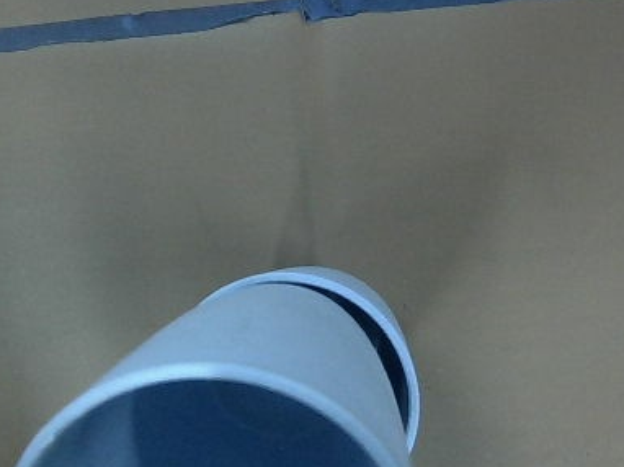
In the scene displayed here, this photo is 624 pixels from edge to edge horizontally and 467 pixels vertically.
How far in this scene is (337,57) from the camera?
12.35 inches

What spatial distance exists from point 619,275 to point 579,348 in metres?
0.036

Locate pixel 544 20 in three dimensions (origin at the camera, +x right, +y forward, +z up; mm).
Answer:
(95, 303, 87)

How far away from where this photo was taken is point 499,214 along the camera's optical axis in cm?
31.3

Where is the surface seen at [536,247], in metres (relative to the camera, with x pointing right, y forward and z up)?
(0.095, 0.313, -0.006)

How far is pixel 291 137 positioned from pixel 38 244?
0.119 meters

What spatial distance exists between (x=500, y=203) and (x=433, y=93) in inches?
2.11

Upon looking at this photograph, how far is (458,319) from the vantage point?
12.57 inches

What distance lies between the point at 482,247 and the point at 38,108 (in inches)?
7.76

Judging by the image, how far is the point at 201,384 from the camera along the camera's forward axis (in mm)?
241

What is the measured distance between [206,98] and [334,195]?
6.7 cm

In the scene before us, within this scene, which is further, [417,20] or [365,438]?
[417,20]

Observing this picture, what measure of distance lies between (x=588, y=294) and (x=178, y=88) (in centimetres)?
19.3

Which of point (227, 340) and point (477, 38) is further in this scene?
point (477, 38)

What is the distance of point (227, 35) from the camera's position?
1.041 ft

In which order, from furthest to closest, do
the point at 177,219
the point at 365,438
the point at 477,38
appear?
the point at 177,219 > the point at 477,38 > the point at 365,438

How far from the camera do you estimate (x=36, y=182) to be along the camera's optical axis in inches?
13.07

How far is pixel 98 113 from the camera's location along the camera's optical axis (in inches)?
12.85

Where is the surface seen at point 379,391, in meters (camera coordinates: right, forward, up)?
(0.017, 0.193, -0.041)

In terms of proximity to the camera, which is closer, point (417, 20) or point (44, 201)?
point (417, 20)

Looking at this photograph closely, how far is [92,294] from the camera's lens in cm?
33.5

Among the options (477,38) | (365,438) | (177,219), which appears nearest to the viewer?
(365,438)

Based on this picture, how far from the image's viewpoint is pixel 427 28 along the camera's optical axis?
30.9 centimetres
